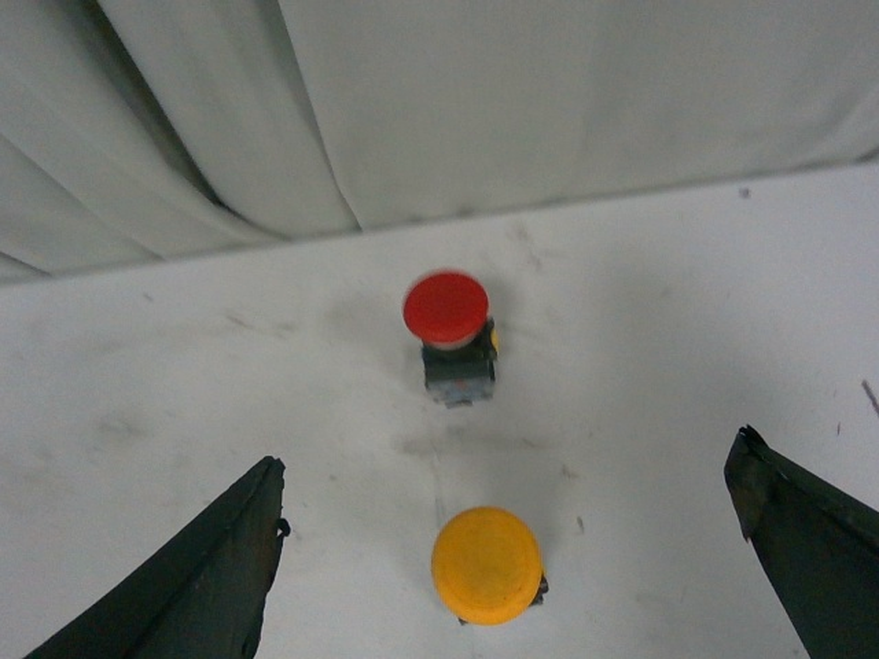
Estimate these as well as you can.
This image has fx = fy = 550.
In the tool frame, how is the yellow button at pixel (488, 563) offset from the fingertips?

It's 8 millimeters right, 89 millimeters down and 46 millimeters forward.

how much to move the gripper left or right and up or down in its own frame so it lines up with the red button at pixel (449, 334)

In the gripper's own frame, pointing the fingers straight at the red button at pixel (449, 334) calls for a shift of 4 millimeters left and 47 millimeters down.

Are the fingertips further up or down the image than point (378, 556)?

The fingertips are further up in the image.

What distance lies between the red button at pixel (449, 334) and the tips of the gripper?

137 millimeters in a straight line.

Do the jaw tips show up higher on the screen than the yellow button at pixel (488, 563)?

Yes.

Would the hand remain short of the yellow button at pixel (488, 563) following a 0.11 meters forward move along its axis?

No.

